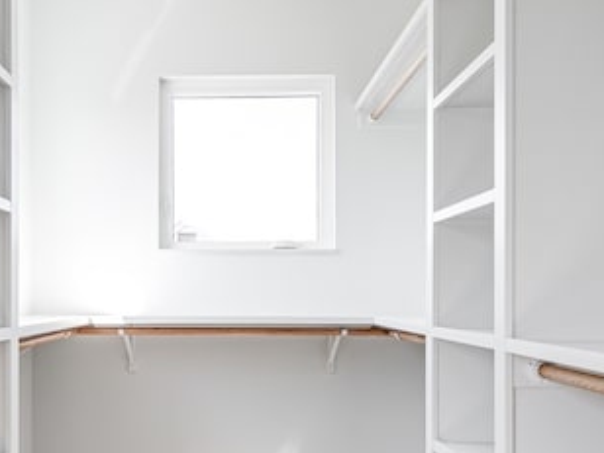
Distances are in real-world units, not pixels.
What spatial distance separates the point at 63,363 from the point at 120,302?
356 mm

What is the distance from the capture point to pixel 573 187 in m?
1.36

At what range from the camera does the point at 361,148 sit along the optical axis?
2960 mm

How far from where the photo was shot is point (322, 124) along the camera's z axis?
119 inches

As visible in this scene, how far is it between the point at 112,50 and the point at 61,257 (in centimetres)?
89

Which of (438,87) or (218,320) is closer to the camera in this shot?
(438,87)

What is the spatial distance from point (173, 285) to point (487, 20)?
157 centimetres

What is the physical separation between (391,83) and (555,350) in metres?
1.63

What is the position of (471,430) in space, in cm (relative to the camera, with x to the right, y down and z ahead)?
(43, 53, 182)

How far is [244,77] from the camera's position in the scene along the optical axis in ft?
9.67

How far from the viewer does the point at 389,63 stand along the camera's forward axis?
236 cm

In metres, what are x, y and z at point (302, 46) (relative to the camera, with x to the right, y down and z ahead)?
(-0.01, -0.74, 2.97)

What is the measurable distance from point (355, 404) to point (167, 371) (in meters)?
0.80

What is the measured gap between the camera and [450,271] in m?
1.85

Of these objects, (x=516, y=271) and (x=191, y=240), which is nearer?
(x=516, y=271)

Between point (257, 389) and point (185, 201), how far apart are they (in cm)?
86

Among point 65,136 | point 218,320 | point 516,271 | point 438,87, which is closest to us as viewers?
point 516,271

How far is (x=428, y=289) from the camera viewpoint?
1866 millimetres

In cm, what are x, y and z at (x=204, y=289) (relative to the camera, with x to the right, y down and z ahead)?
(-41, 26, 284)

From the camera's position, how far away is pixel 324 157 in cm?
301

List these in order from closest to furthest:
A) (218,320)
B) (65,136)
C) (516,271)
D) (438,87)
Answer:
(516,271)
(438,87)
(218,320)
(65,136)

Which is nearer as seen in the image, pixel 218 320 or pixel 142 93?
pixel 218 320

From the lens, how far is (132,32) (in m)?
2.89
